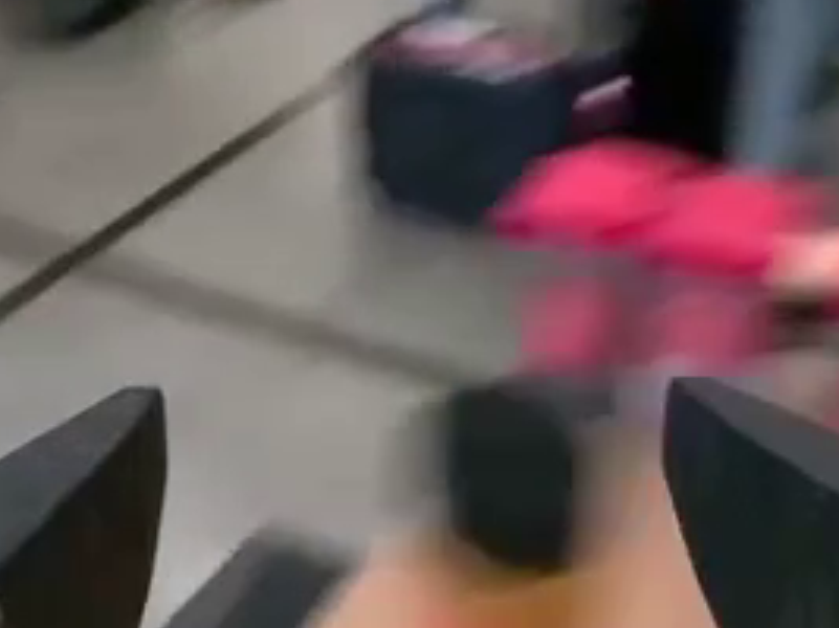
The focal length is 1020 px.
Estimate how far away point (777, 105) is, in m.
2.100
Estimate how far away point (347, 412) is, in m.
1.840
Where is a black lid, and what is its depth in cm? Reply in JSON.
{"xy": [504, 438], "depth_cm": 23.2}
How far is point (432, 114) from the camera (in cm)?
220.3
